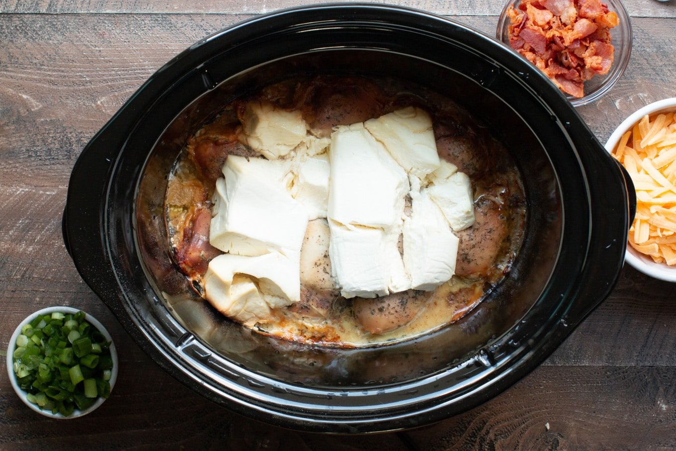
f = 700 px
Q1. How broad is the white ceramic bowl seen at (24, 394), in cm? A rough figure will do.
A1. 8 cm wide.

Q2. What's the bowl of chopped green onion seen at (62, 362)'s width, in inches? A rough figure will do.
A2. roughly 3 in

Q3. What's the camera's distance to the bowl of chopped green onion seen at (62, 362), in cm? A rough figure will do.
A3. Approximately 48 cm.

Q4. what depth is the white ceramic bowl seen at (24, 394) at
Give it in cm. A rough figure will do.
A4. Roughly 49 cm.

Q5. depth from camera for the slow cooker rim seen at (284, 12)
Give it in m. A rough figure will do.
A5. Approximately 0.41 m.

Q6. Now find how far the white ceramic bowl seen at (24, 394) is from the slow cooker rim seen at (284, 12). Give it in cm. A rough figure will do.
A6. It's about 31 cm.

